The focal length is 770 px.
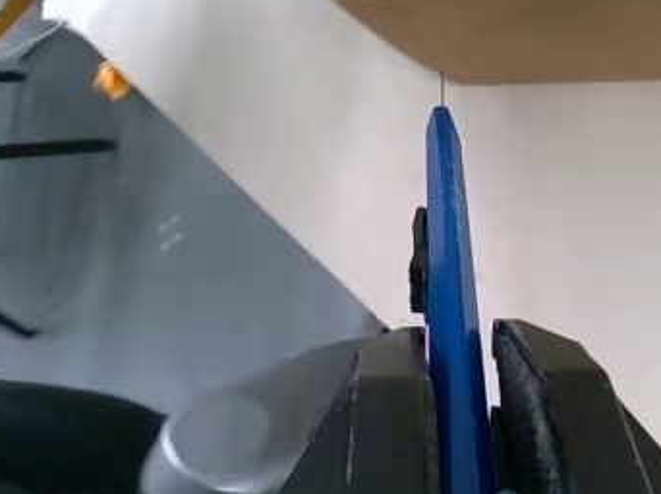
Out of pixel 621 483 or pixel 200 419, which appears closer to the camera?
pixel 621 483

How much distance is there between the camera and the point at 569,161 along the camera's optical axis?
0.214 metres

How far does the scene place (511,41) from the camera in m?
0.200

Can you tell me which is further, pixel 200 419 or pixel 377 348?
pixel 200 419

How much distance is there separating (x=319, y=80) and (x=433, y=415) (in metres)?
0.235

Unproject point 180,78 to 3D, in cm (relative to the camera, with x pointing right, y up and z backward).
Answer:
(-6.7, 7.6, -35.4)

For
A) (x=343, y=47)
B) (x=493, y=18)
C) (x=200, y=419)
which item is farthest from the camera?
(x=200, y=419)

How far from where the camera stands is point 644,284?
19.3 centimetres

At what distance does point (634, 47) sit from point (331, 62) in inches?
5.10

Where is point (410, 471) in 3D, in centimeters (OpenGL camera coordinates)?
(0.7, -1.9, -6.3)

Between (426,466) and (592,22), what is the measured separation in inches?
5.76

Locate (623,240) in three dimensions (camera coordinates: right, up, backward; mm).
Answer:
(80, 2, -199)

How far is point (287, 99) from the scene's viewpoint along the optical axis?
30.2 cm

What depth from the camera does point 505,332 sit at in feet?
0.287

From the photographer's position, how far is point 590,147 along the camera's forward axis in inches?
8.28

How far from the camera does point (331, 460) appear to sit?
6.6 centimetres

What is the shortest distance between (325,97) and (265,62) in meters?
0.041

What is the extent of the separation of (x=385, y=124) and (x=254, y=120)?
70 millimetres

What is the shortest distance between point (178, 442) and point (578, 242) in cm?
27.4

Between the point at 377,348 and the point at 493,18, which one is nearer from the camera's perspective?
the point at 377,348

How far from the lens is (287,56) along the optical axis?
0.306m

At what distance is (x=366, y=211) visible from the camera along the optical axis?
26.5 centimetres

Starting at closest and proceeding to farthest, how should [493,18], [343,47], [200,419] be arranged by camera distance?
1. [493,18]
2. [343,47]
3. [200,419]
